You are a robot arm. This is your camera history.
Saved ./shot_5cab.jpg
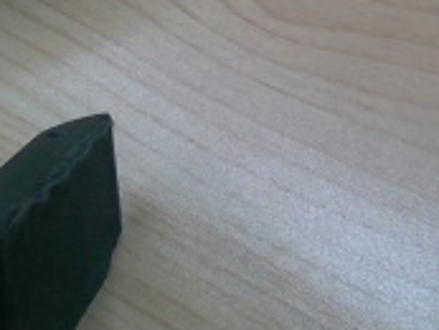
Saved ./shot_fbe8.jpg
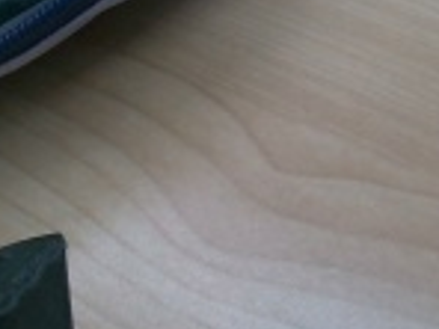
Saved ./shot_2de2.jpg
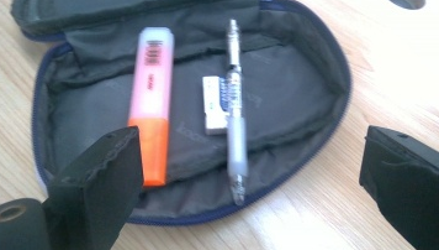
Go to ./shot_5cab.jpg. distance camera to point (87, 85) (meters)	0.120
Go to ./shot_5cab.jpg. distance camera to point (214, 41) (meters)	0.120
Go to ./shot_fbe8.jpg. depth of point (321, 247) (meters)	0.137
